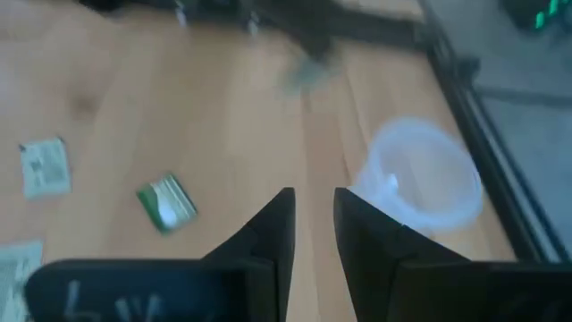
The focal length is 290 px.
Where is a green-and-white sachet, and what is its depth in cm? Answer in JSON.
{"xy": [167, 203], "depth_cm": 27.7}
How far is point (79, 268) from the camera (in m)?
0.034
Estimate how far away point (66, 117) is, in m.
0.306
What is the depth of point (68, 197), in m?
0.263
